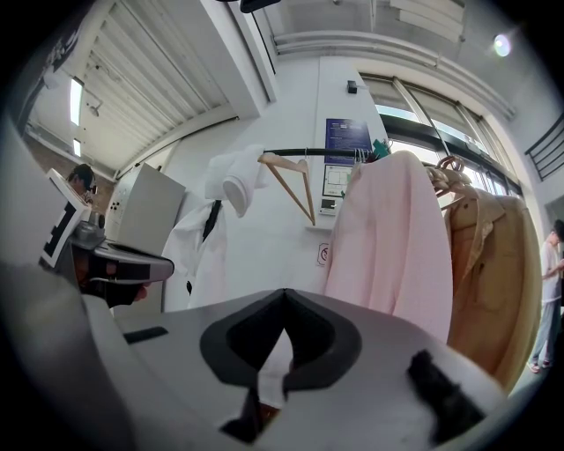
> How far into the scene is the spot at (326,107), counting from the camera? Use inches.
34.4
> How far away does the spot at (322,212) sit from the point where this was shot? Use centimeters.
64.1
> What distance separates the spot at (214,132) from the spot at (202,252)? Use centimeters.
147.4
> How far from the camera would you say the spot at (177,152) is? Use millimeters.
1377
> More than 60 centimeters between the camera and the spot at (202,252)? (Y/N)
N.
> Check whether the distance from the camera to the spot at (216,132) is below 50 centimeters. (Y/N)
N.
